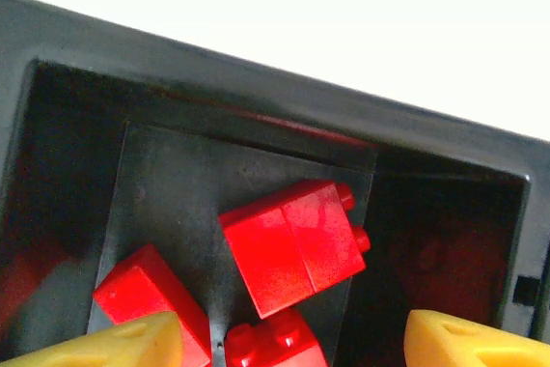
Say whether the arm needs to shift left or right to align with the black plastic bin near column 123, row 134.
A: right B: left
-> B: left
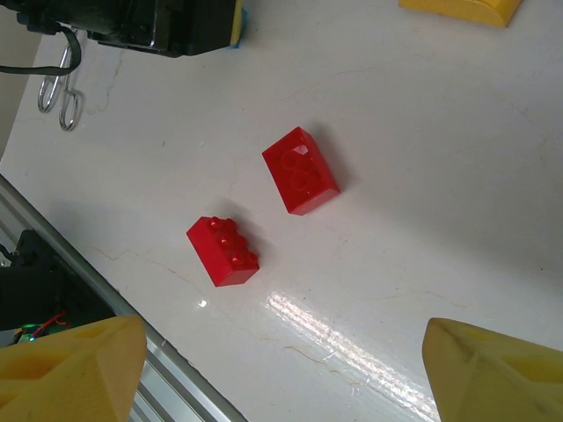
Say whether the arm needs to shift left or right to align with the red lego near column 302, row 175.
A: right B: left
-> A: right
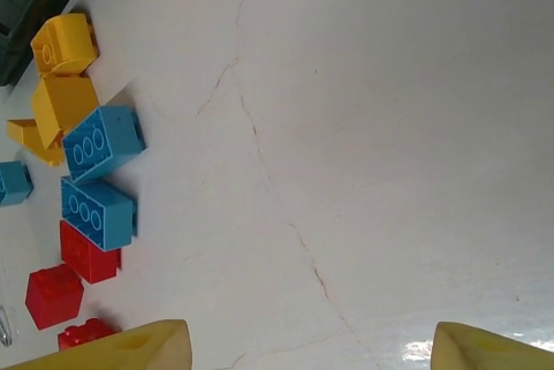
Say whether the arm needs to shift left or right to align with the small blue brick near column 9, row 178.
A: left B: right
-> A: left
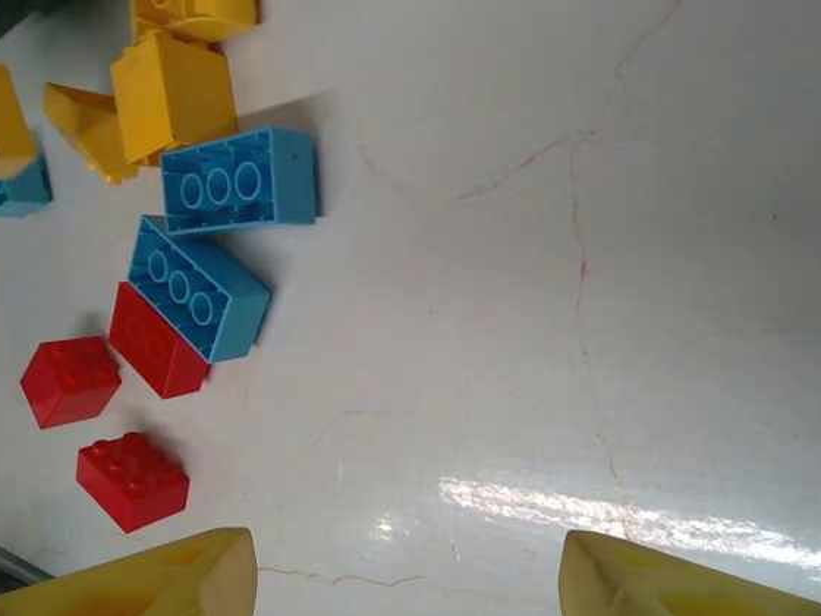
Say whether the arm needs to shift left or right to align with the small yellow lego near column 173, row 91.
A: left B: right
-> A: left
